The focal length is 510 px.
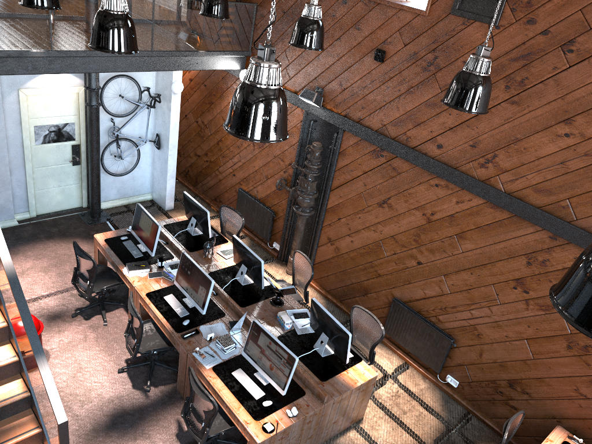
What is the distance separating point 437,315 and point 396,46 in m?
3.53

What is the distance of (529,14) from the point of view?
17.0 feet

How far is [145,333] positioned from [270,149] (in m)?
3.78

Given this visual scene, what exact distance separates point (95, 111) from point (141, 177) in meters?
1.87

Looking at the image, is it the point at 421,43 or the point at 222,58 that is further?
the point at 222,58

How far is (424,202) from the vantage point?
6594 mm

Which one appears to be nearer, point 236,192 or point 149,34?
point 149,34

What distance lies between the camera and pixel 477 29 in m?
5.60

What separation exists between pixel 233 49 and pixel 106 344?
486 cm

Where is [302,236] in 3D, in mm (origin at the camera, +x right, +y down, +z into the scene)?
(109, 241, 8394)

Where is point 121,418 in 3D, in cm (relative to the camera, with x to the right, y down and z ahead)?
(-195, 219, 572)

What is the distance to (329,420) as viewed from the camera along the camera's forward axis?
5688mm

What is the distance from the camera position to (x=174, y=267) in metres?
7.06

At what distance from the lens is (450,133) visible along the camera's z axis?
6.12 m

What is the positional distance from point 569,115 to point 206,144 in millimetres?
6674

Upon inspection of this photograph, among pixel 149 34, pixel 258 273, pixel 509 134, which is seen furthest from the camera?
pixel 149 34

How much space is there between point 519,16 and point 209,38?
4507mm

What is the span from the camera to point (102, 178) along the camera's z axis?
365 inches

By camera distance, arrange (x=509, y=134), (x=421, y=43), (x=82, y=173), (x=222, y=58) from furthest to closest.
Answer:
(x=82, y=173)
(x=222, y=58)
(x=421, y=43)
(x=509, y=134)

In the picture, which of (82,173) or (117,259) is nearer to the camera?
(117,259)

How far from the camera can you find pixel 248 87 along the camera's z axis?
10.6 ft

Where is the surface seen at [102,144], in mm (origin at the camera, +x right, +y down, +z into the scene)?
(-3386, -1351, 8976)

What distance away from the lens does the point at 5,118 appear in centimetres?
787
